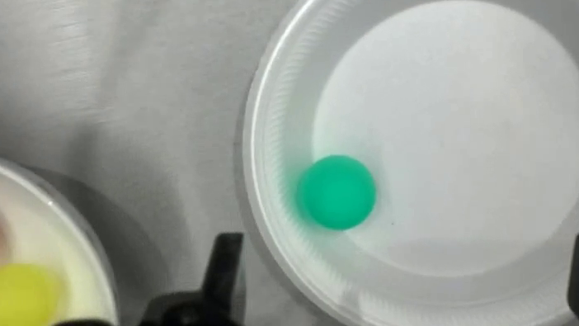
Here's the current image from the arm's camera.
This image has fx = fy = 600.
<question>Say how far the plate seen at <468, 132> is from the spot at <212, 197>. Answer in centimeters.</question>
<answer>14.8 cm</answer>
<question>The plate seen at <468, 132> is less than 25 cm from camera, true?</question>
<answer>no</answer>
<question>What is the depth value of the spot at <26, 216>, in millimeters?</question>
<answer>326 mm</answer>
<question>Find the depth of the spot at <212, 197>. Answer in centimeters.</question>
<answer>34.6 cm</answer>
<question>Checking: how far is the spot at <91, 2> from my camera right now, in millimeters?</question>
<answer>327 mm</answer>
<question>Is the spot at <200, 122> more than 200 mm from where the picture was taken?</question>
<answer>yes</answer>
